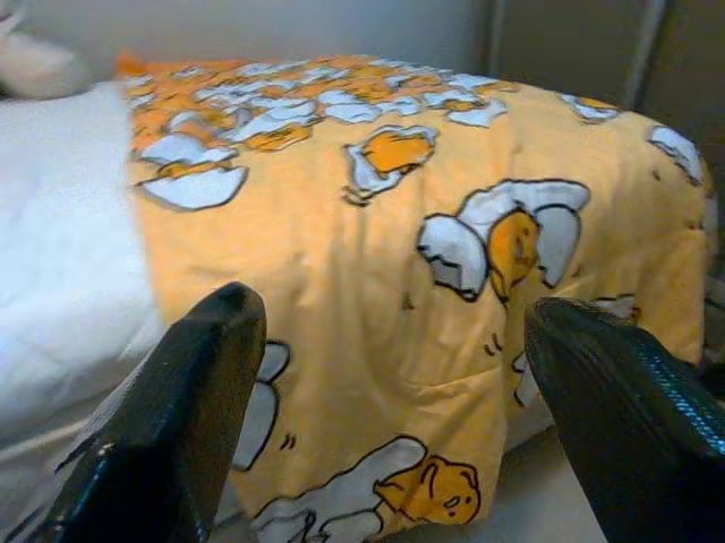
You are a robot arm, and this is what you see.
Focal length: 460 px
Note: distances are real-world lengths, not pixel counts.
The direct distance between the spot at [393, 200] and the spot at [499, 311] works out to 18.1 centimeters.
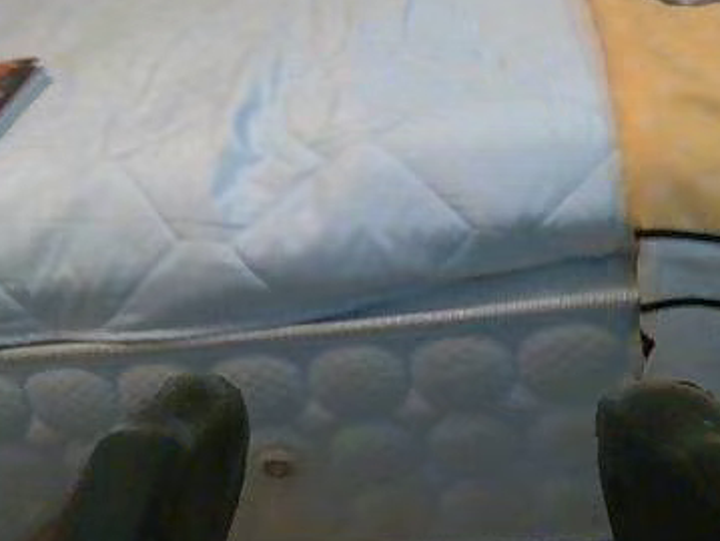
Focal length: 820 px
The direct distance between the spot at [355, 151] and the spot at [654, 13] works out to 22.2 centimeters.
